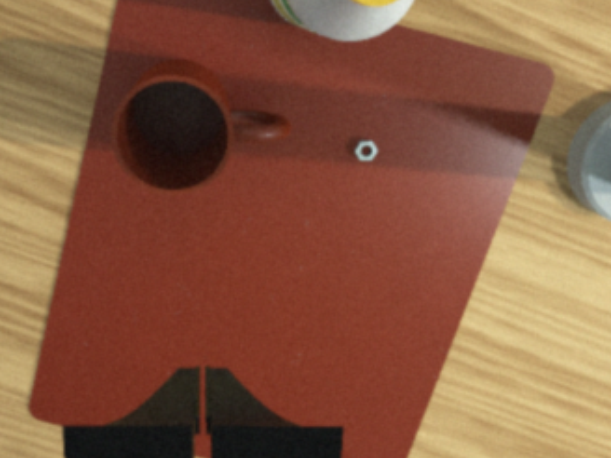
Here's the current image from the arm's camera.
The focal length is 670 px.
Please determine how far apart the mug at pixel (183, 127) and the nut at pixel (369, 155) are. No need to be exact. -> approximately 13 centimetres
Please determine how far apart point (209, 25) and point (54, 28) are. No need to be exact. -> approximately 10 centimetres
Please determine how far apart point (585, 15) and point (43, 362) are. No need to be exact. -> approximately 46 centimetres
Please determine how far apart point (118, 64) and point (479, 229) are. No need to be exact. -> approximately 28 centimetres
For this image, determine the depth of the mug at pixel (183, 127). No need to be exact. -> approximately 45 centimetres
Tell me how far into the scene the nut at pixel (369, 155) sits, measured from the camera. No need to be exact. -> approximately 47 centimetres
